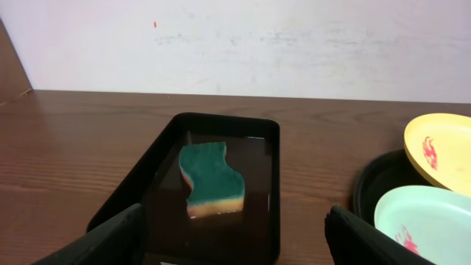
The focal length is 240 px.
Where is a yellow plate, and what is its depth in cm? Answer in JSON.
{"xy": [437, 133], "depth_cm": 39.6}
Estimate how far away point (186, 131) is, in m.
0.437
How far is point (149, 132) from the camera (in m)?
0.456
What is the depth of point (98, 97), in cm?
58.1
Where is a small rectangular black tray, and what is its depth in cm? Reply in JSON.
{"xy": [229, 239], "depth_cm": 26.5}
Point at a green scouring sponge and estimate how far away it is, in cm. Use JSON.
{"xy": [215, 182], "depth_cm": 30.1}
